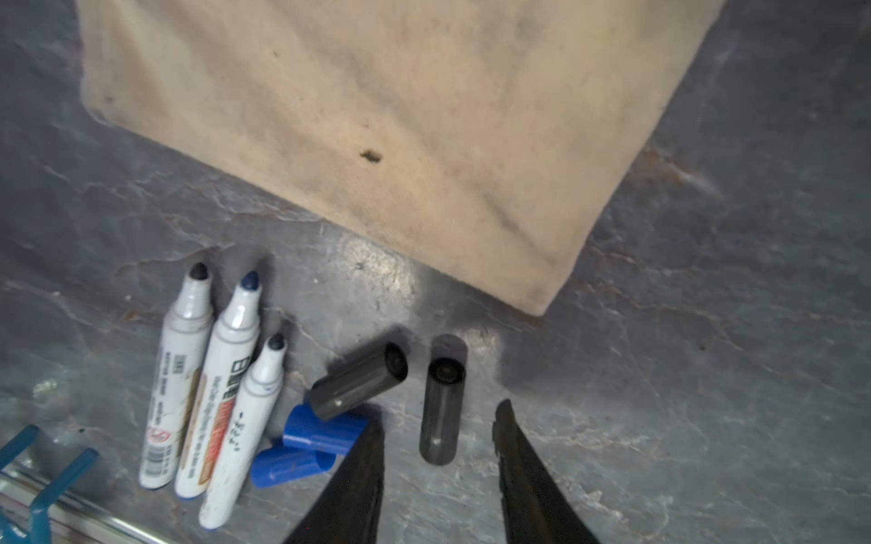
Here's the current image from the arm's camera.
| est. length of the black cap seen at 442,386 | 4 cm |
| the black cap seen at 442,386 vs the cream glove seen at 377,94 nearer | the cream glove |
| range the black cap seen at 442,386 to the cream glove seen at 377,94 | 8 cm |
